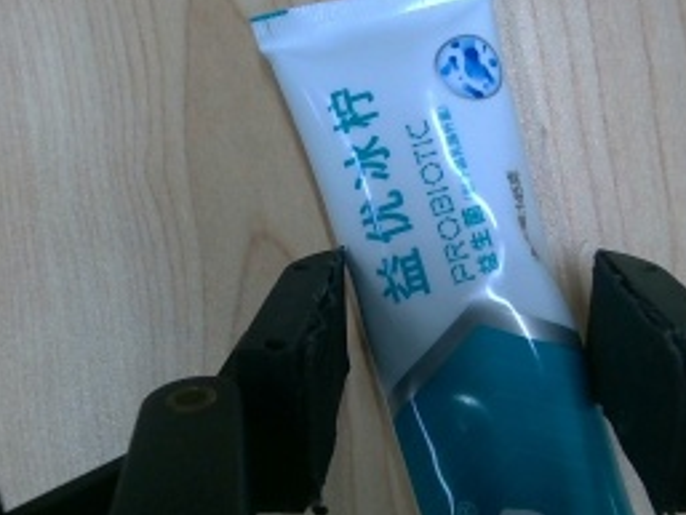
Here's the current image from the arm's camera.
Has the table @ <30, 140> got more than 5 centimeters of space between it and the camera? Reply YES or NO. YES
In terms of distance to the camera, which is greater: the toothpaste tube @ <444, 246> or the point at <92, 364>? point at <92, 364>
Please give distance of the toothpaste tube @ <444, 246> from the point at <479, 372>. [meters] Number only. 0.021
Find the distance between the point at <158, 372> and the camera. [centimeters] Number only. 12.1
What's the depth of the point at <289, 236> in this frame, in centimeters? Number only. 11.8
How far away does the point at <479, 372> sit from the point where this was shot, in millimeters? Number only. 93
